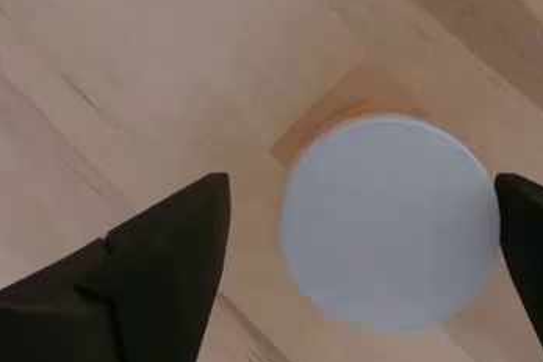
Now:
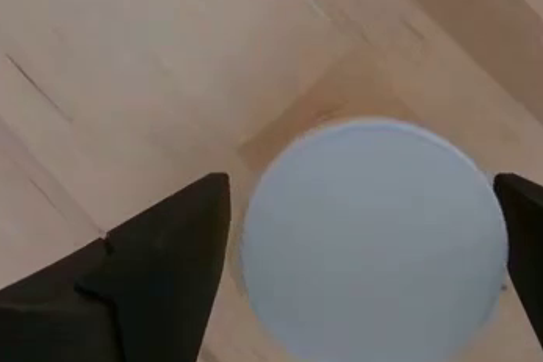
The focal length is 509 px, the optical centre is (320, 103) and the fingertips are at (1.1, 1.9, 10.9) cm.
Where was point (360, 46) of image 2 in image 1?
[373, 47]
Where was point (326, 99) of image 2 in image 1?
[345, 97]
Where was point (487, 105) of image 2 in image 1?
[492, 97]
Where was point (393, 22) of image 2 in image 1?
[402, 25]
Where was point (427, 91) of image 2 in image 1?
[437, 86]
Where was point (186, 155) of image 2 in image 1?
[221, 153]
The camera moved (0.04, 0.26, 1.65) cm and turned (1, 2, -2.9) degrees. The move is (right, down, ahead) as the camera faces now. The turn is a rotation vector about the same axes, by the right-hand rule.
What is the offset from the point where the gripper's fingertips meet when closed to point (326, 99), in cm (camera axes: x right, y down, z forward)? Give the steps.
Same point in image 1: (345, 97)
Lens distortion: small
Corrected for the turn = (345, 97) rotated by (-1, -2, 2.9) degrees = (327, 107)
Shift in y = 107 − 99 = 8 px, too small to triangulate
Depth ≈ 14.9 cm
Right of the camera = (x − centre x) × depth ÷ focal length = (326 − 320) × 14.9 ÷ 509 = 0.2 cm
Down from the camera = (y − centre y) × depth ÷ focal length = (99 − 103) × 14.9 ÷ 509 = -0.1 cm
Offset = (right, down, depth) − fingertips = (0.2, -0.1, 14.9) − (1.1, 1.9, 10.9) = (-0.9, -2.0, 4.0) cm
Between the fingers? no
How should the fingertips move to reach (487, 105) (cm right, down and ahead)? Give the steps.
Same point in image 1: (492, 97)
Lens distortion: small
Corrected for the turn = (492, 97) rotated by (-1, -2, 2.9) degrees = (472, 114)
Shift in x = 472 − 487 = -15 px
Pixels from centre = 472 − 320 = 152 px
Depth = (focal length × move right − pixels from centre × move ahead) ÷ shift = (509 × 0.04 − 152 × 1.65) ÷ (-15) = (20.36 − 250.8) ÷ (-15) = -230.44 ÷ (-15) = 15.4 cm
Right of the camera = (x − centre x) × depth ÷ focal length = (487 − 320) × 15.4 ÷ 509 = 5.1 cm
Down from the camera = (y − centre y) × depth ÷ focal length = (105 − 103) × 15.4 ÷ 509 = 0.1 cm
Offset = (right, down, depth) − fingertips = (5.1, 0.1, 15.4) − (1.1, 1.9, 10.9) = (4.0, -1.8, 4.5) cm
Between the fingers? no
